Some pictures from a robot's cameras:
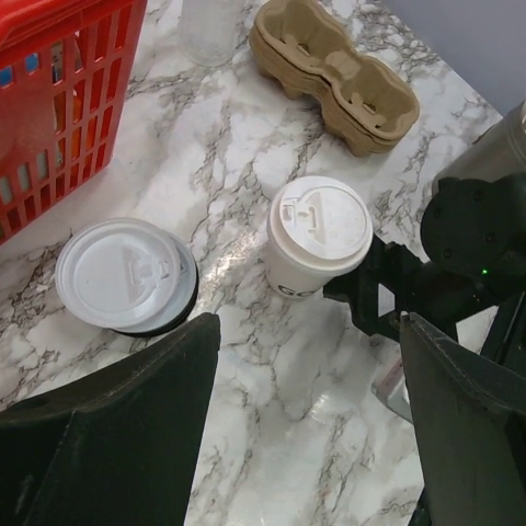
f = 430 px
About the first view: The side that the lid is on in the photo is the left.
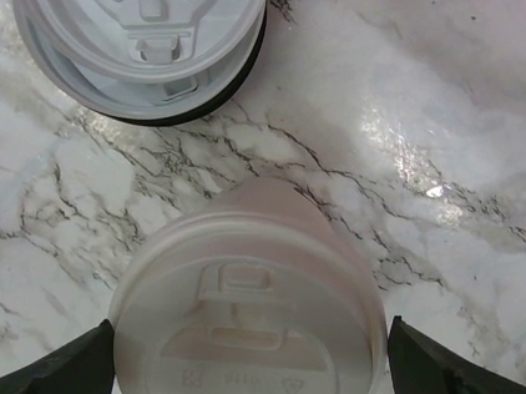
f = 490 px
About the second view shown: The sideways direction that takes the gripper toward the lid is left.
